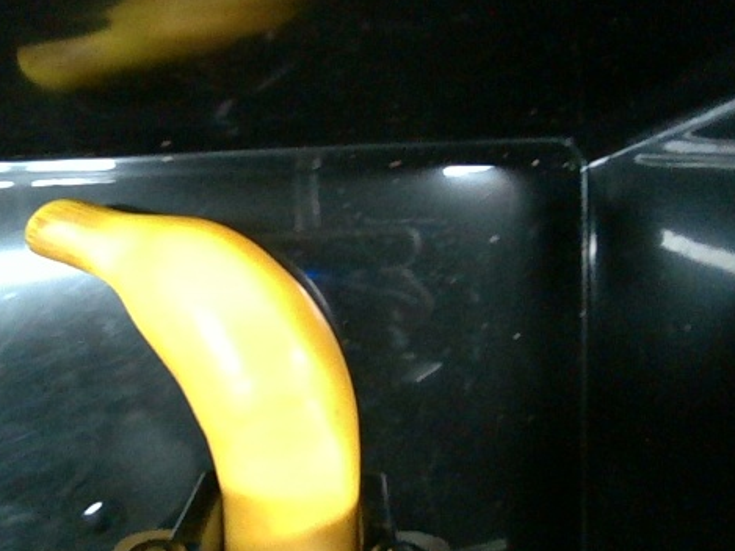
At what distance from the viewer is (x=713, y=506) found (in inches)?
5.48

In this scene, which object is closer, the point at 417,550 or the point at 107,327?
the point at 417,550

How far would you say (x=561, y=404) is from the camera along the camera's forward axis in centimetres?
18.0

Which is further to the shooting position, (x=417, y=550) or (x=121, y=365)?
(x=121, y=365)

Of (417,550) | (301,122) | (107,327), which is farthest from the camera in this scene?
(107,327)

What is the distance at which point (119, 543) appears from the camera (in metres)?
0.17

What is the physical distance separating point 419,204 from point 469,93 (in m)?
0.05

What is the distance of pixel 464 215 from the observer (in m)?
0.18

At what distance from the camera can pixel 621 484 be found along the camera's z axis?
0.17m

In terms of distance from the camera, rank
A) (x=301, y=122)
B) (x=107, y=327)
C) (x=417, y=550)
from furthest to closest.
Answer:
(x=107, y=327) > (x=301, y=122) > (x=417, y=550)

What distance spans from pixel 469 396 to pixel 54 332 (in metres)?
0.12

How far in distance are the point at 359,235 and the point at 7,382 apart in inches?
4.48

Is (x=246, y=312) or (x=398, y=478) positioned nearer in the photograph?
(x=246, y=312)

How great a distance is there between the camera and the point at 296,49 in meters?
0.10

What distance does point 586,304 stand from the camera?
7.04 inches

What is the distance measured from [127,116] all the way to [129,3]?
62 mm

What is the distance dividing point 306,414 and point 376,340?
1.88 inches

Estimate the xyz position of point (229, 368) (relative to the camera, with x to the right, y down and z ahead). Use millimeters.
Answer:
(-30, 21, 131)

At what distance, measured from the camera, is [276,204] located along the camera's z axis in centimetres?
17.3

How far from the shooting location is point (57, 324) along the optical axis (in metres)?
0.17

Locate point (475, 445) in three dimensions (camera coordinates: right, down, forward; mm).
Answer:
(32, 50, 179)

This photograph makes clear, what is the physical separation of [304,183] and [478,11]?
0.09 m

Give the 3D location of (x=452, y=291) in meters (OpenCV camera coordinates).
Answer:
(0.024, 0.005, 0.177)
